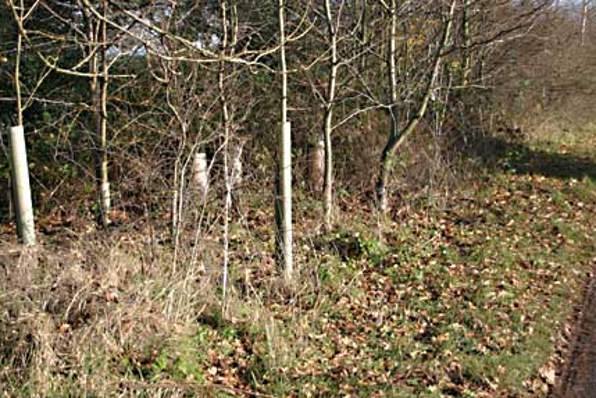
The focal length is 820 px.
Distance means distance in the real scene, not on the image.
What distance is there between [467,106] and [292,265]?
9.25m

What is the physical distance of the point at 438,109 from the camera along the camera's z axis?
43.7 feet

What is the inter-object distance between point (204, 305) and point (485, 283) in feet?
10.9

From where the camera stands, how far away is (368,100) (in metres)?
11.5

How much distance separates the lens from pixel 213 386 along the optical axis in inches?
214

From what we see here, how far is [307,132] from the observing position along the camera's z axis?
38.9 ft

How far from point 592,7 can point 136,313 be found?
60.6ft

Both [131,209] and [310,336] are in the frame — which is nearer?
[310,336]

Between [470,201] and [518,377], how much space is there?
685 centimetres

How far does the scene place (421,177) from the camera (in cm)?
1240

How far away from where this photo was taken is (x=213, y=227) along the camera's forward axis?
7.34 m

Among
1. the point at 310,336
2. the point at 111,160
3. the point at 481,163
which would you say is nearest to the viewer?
the point at 310,336

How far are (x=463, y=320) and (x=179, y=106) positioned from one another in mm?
3287

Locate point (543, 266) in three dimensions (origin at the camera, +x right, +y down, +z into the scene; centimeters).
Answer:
(283, 78, 936)

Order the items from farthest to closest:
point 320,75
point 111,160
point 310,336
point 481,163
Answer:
point 481,163, point 320,75, point 111,160, point 310,336

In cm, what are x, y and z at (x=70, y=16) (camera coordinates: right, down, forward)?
(-266, -213, 973)

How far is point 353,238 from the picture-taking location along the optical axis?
916 centimetres

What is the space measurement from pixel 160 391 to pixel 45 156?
6.03 meters

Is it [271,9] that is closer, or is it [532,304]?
[532,304]

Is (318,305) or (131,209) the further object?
(131,209)

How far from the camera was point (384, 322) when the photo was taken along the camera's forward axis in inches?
287

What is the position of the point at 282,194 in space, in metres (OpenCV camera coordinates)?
(-0.15, -0.05, 7.92)

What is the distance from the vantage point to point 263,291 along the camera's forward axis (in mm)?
7415
